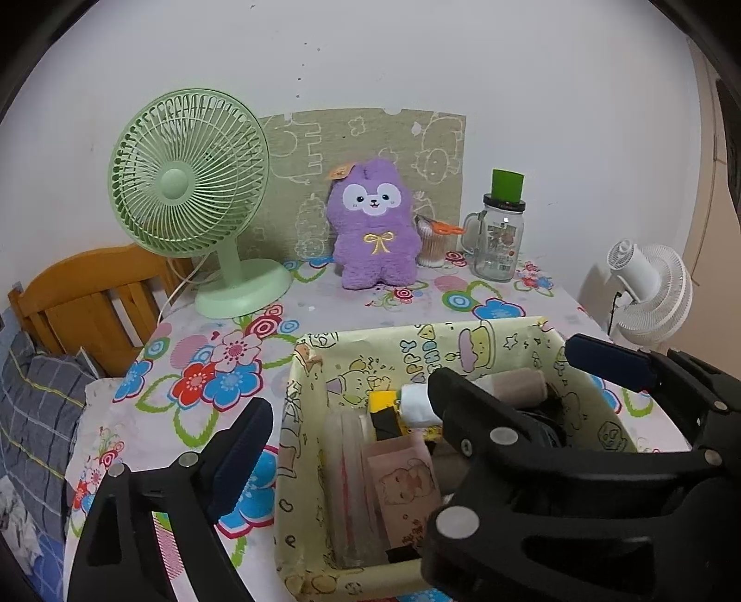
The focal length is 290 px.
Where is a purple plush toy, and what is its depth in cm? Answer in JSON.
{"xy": [369, 205], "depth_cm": 40.5}
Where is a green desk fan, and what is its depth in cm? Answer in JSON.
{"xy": [189, 161], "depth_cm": 21.8}
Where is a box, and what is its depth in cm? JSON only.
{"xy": [335, 368], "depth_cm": 20.3}
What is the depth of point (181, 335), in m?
0.351
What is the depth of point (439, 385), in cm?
9.9
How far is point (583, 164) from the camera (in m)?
0.458
